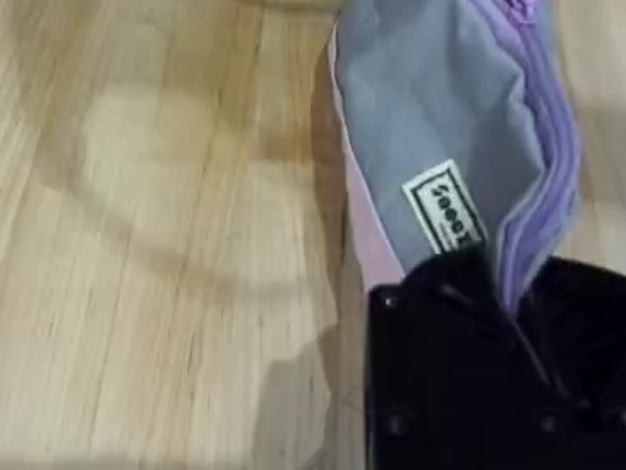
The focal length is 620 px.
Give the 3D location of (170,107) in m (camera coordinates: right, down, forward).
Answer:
(-0.068, -0.061, 0.302)

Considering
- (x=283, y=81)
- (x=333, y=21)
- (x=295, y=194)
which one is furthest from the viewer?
(x=333, y=21)

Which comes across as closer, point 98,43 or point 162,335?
point 162,335

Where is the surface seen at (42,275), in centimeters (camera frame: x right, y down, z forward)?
(-10.8, 1.6, 25.8)

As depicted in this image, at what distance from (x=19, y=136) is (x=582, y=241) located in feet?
0.89

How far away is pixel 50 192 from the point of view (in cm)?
27.3

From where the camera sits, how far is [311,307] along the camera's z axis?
271 millimetres

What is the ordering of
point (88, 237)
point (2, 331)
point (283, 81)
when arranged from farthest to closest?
point (283, 81) → point (88, 237) → point (2, 331)

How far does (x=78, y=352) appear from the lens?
24.7cm

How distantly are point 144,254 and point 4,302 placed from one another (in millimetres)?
55

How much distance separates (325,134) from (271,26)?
0.07 meters

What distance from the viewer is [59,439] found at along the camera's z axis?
0.23m

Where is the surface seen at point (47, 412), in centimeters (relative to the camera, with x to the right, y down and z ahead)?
(-9.6, 6.4, 23.6)

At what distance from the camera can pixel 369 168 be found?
0.22 metres

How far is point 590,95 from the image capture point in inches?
14.06

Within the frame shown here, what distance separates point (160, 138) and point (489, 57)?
163 millimetres

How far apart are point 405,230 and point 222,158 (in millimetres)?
119

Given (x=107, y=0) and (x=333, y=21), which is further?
(x=333, y=21)

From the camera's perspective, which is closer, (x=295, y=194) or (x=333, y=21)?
(x=295, y=194)

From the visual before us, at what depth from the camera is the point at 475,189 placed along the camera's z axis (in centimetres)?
19.6

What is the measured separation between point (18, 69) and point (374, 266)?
197 mm

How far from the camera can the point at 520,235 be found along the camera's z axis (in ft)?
0.57

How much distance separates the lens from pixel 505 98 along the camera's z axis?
188mm
